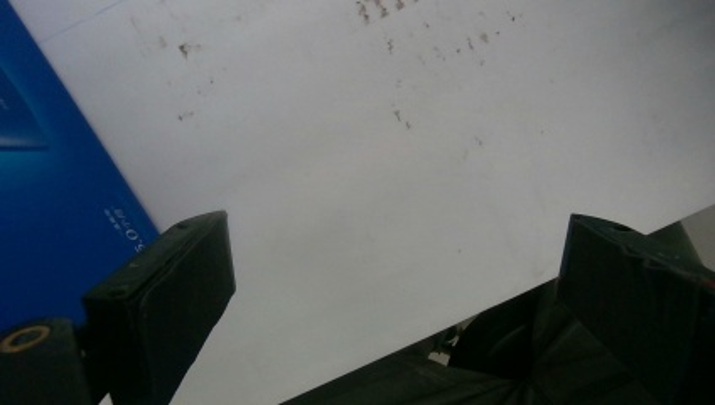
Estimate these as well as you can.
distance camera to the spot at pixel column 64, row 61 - 23.0cm
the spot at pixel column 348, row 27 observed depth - 23.7cm
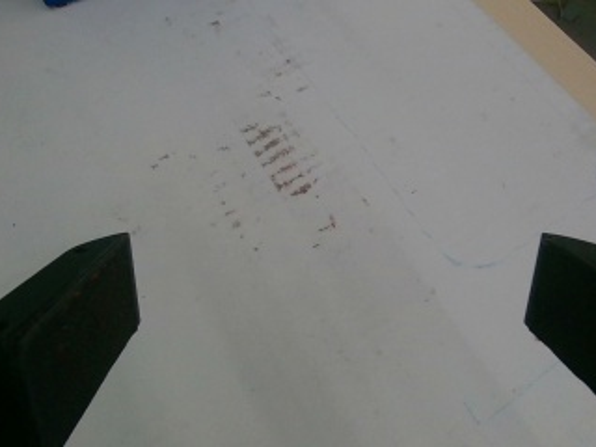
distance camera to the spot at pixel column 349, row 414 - 24.2cm
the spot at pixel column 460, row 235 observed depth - 29.8cm
